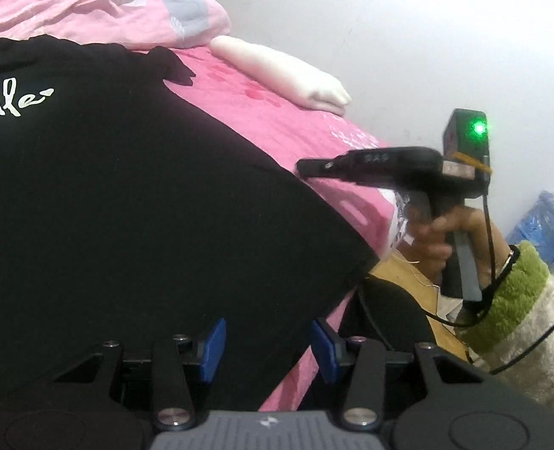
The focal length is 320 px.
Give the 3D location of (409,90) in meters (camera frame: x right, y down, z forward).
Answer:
(0.614, -0.633, 1.292)

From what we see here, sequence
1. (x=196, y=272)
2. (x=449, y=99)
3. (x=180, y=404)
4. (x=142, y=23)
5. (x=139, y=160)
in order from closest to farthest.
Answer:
(x=180, y=404) < (x=196, y=272) < (x=139, y=160) < (x=142, y=23) < (x=449, y=99)

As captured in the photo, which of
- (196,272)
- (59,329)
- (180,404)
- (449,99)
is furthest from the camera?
(449,99)

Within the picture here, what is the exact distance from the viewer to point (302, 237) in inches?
9.68

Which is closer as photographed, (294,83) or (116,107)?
(116,107)

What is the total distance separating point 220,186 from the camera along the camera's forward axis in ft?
0.82

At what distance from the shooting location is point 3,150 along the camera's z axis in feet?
0.55

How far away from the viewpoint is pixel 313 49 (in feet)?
4.67

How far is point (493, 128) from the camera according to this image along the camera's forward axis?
44.91 inches

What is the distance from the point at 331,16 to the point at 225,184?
4.912ft

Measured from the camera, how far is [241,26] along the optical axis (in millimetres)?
1535

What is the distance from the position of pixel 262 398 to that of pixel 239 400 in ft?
0.05

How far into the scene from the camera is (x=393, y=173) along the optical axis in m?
0.26

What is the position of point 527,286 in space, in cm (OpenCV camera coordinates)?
(23.8, 5.2, 22.6)

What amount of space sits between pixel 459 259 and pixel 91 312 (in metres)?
0.29

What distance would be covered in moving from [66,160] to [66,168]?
1.1cm

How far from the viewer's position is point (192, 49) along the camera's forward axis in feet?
2.02

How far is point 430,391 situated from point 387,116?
151.8cm

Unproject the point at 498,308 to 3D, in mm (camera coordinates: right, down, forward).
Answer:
(215, 76, 243)

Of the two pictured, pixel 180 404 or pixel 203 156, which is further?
pixel 203 156

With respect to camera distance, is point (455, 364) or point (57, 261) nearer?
point (455, 364)

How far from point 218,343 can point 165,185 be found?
0.472ft

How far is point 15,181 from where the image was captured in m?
0.16
